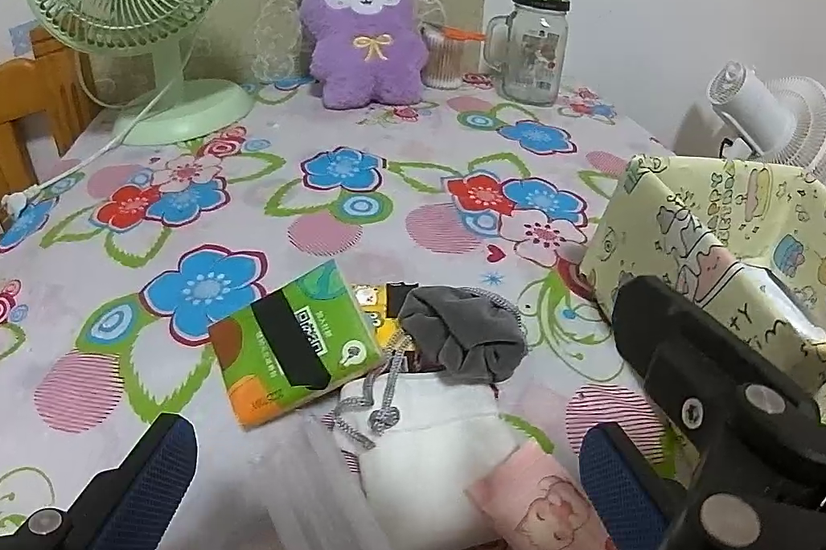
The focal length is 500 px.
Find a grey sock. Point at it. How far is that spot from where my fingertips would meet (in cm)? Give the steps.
Where the fingertips would meet: at (384, 410), depth: about 13.1 cm
Grey sock: at (469, 331), depth: about 21.6 cm
Forward = object depth - fingertip depth = 21.6 - 13.1 = 8.5 cm
Right of the fingertips: about 3.7 cm
Down from the fingertips: about -1.3 cm
Total distance = sqrt(forward^2 + right^2 + down^2) = sqrt(8.5^2 + 3.7^2 + (-1.3)^2) = 9.4 cm
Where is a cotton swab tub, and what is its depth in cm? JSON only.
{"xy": [445, 58], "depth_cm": 58.4}
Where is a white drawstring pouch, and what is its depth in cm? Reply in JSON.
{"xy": [437, 476], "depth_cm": 18.7}
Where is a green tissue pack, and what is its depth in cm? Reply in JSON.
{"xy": [292, 343], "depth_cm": 21.7}
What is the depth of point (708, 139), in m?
0.833
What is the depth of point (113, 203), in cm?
38.4
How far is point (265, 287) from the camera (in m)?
0.308
